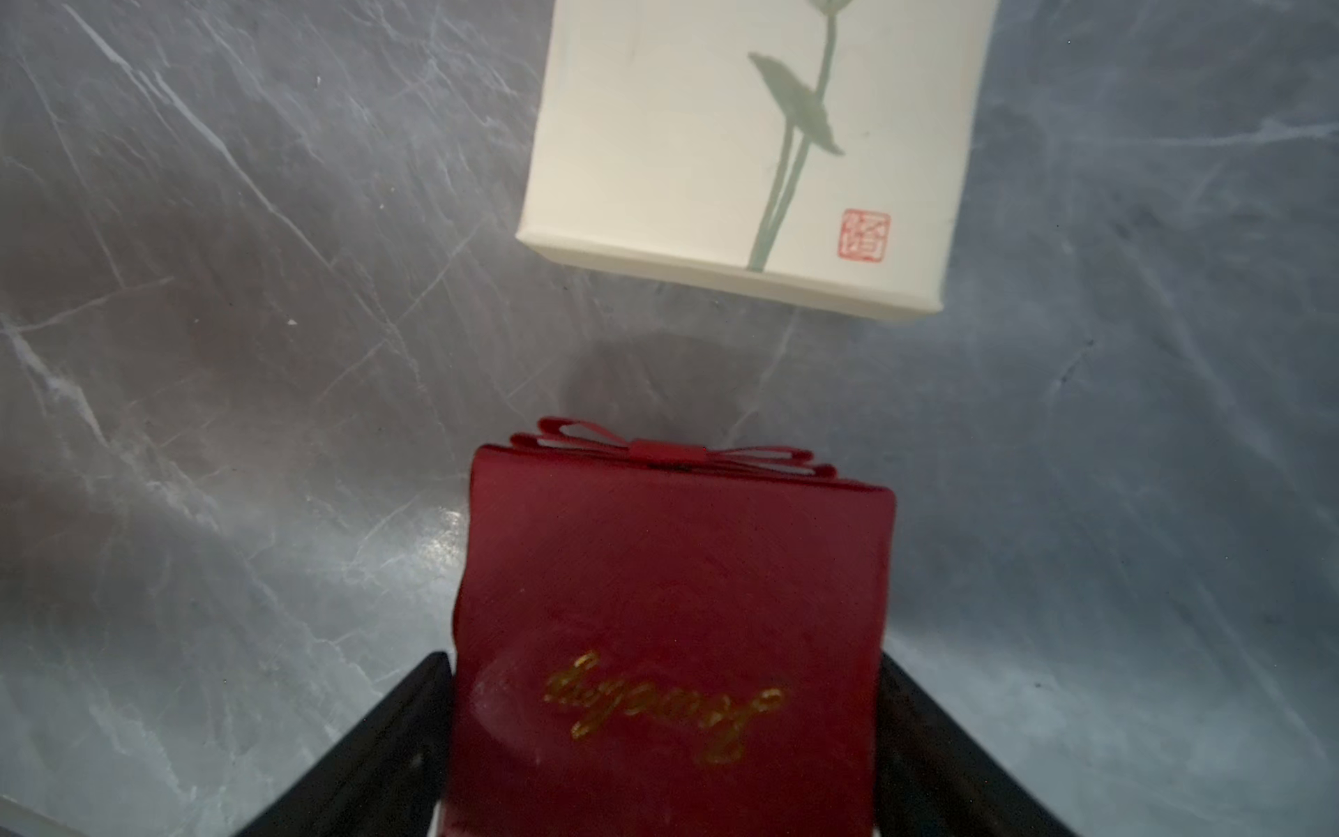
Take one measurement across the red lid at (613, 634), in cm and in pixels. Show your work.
True size ≈ 7.8 cm
Edge pixels: (453, 623), (881, 654)
Apparent size = sqrt((881 - 453)^2 + (654 - 623)^2) = 429 px
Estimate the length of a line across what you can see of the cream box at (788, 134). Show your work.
True size ≈ 8.5 cm
Edge pixels: (542, 94), (967, 164)
Apparent size = sqrt((967 - 542)^2 + (164 - 94)^2) = 431 px
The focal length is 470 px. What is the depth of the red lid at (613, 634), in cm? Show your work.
Distance = focal length * true size / apparent size = 470 * 7.8 / 429 = 8.5 cm
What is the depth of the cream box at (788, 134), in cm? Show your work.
Distance = focal length * true size / apparent size = 470 * 8.5 / 431 = 9.3 cm
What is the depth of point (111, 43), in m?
0.154
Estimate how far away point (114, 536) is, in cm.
16.9
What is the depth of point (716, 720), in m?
0.086
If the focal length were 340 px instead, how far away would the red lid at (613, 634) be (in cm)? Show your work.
Distance = focal length * true size / apparent size = 340 * 7.8 / 429 = 6.2 cm
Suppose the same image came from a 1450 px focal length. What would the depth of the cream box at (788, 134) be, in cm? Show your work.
Distance = focal length * true size / apparent size = 1450 * 8.5 / 431 = 28.6 cm
